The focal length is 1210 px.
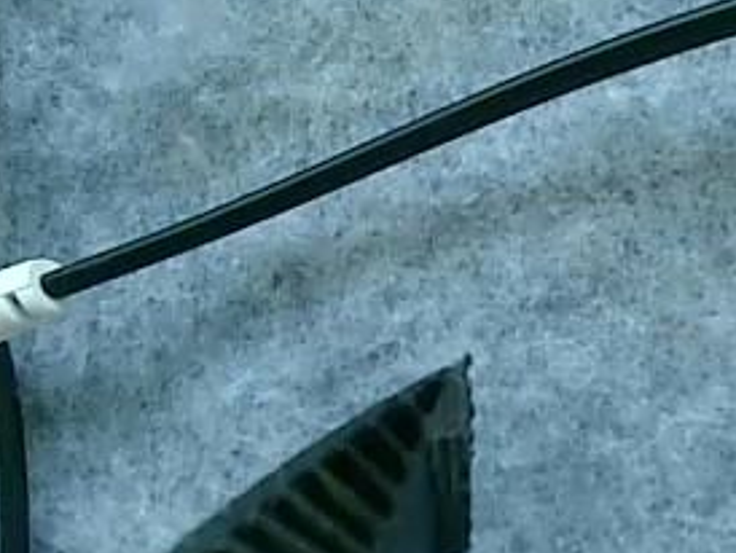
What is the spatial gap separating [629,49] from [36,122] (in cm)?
8.6

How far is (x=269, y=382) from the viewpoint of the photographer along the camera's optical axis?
0.155m

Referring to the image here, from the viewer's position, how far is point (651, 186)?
0.453 ft

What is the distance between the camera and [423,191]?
15.0cm

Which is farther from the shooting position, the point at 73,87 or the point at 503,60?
the point at 73,87

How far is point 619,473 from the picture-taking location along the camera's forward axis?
0.449 ft

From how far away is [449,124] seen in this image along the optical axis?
0.462 feet

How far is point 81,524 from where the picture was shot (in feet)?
0.536

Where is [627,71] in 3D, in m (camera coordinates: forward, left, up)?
(0.133, -0.029, 0.023)

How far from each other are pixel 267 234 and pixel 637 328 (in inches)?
1.95

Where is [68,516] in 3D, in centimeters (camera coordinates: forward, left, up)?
(16.4, 3.8, -3.1)

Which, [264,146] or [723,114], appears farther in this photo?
[264,146]

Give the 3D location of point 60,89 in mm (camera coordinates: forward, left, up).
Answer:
(174, 42, 26)

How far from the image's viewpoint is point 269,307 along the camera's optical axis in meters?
0.156

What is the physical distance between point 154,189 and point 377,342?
3.9cm

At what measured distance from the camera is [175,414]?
160 millimetres

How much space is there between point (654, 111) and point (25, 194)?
0.088 meters

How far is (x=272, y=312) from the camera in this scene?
0.512ft

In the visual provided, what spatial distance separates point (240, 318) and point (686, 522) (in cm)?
6.1

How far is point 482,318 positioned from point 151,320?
1.78 inches
